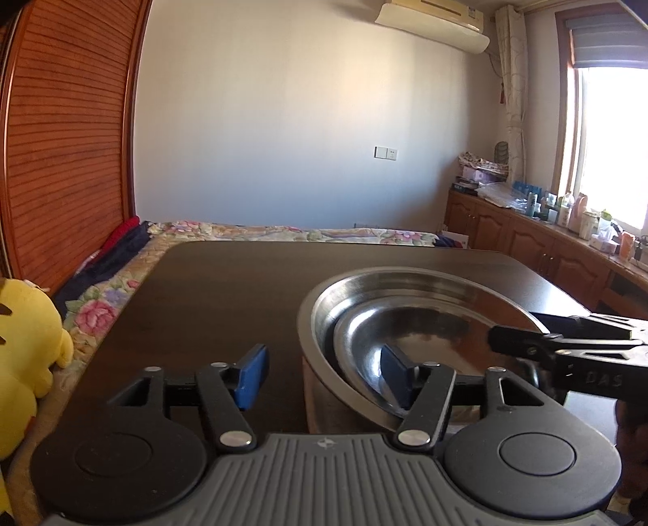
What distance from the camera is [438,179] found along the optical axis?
2.142 m

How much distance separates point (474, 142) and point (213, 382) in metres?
2.571

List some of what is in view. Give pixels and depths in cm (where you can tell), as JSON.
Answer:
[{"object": "large steel bowl", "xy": [320, 298], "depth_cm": 18.1}, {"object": "yellow plush toy", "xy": [25, 359]}, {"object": "smaller steel bowl", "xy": [404, 328], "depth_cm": 21.1}]

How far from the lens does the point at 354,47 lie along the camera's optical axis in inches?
64.21

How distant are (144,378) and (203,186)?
210.5 cm

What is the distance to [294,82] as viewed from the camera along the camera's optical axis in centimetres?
169.9

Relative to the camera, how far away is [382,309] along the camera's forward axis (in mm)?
205

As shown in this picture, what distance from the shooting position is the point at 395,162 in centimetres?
204.8

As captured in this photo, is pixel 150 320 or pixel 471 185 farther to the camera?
pixel 471 185

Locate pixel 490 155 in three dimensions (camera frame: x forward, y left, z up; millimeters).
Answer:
(2105, -1350, 1044)

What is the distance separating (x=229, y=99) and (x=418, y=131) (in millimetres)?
1361

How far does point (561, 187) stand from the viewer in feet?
4.760

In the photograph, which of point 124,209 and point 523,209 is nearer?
point 124,209

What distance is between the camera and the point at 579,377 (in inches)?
3.89

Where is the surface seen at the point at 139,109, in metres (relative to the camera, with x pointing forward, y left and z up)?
(1.549, 1.325, 1.206)

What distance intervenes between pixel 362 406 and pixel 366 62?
224.8cm

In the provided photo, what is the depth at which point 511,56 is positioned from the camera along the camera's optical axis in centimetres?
143.0

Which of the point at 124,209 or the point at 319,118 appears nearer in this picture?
the point at 124,209
